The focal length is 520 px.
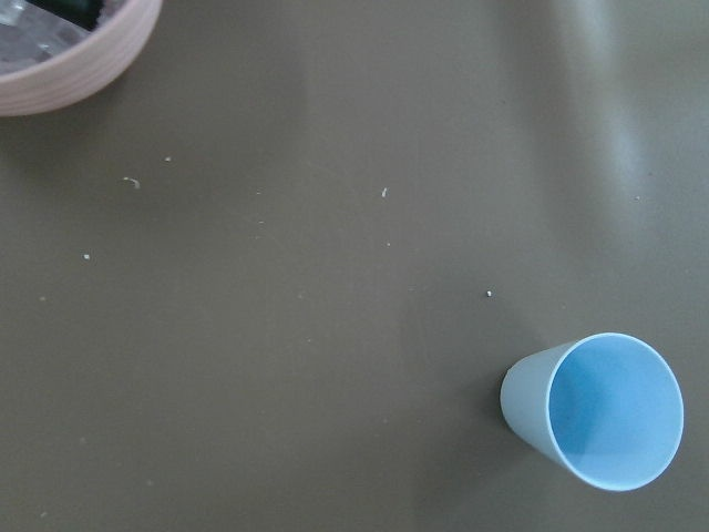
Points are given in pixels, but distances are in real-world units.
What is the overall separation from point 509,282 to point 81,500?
28.7 centimetres

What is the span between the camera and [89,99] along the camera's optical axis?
1.071 feet

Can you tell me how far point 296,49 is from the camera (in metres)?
0.352

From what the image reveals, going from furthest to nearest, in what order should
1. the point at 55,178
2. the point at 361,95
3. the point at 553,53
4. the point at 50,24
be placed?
the point at 553,53, the point at 361,95, the point at 55,178, the point at 50,24

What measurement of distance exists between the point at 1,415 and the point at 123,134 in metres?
0.179

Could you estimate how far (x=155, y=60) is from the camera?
0.337 meters

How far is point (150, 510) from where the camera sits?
28.8 cm

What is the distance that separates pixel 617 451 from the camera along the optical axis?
0.921 ft

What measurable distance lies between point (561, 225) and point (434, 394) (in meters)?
0.146

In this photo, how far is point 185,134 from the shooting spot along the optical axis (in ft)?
1.084

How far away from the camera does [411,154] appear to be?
35.0cm

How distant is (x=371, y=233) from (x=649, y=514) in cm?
25.3

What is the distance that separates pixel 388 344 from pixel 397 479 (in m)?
0.081

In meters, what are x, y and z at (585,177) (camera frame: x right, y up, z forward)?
(0.163, 0.064, 0.365)

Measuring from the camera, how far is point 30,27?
0.284m

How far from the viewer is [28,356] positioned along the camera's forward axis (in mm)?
294

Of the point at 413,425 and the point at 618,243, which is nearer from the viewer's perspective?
the point at 413,425

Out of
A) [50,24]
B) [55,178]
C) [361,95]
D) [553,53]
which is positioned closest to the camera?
[50,24]

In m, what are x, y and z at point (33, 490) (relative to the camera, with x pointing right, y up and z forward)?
(-0.177, -0.122, 0.282)

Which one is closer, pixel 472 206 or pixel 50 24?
pixel 50 24

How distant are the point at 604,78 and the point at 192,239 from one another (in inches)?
12.50

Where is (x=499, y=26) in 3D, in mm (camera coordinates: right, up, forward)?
(106, 178, 377)

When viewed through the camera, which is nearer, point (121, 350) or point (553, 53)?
point (121, 350)
